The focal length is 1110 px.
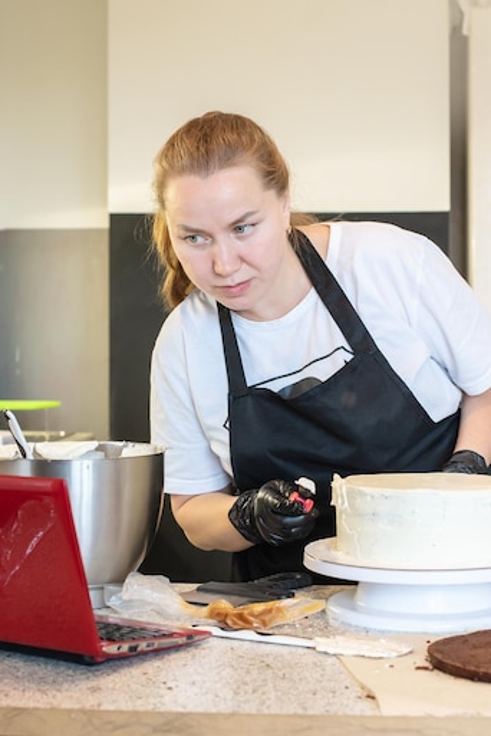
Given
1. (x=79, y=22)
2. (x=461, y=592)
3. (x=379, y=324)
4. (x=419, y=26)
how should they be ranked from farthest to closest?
(x=79, y=22) → (x=419, y=26) → (x=379, y=324) → (x=461, y=592)

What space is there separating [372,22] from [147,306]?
936 mm

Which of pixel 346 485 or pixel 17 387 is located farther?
pixel 17 387

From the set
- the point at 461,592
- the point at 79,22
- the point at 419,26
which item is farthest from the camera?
the point at 79,22

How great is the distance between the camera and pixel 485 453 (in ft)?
5.37

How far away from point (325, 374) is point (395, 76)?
4.79 feet

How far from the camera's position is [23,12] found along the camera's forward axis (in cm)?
342

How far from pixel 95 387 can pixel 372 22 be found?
135 centimetres

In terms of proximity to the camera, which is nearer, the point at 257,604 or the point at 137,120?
the point at 257,604

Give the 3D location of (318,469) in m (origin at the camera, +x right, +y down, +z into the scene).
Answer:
(0.11, 0.16, 1.70)

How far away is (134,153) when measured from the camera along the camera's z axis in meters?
2.94

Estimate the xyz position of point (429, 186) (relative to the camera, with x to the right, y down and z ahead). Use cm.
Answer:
(48, -47, 291)

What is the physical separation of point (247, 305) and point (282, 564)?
441mm

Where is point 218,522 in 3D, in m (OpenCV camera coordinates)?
(-0.04, 0.22, 1.60)

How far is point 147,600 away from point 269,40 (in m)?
1.95

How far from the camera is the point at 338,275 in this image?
5.54ft

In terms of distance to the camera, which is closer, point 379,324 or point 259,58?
point 379,324

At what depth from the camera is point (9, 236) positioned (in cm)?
346

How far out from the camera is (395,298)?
5.46 ft

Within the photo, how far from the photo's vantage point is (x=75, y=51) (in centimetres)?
341

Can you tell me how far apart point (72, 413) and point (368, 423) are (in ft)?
6.25

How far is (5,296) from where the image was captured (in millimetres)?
3484

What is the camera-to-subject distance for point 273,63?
2892 millimetres
